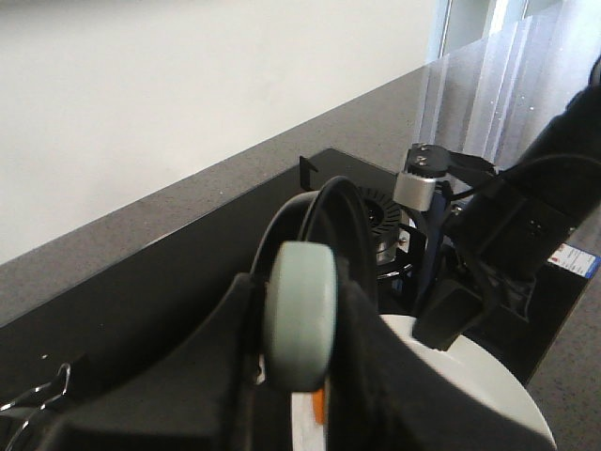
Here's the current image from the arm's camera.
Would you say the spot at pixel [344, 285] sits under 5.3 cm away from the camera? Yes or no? No
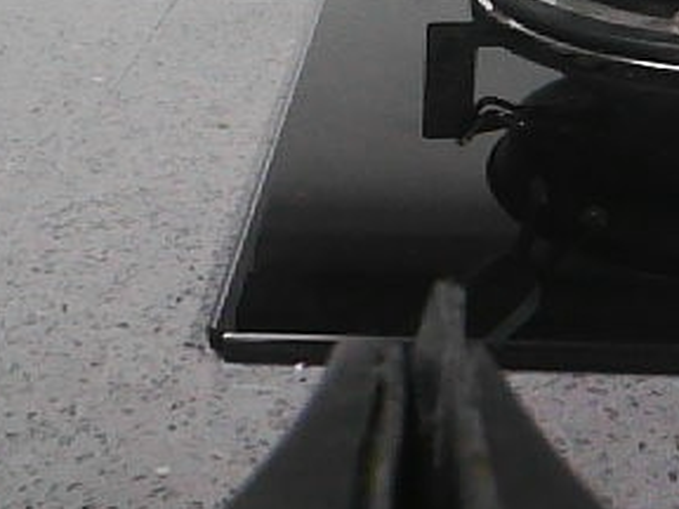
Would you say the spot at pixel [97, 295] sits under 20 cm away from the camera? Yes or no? No
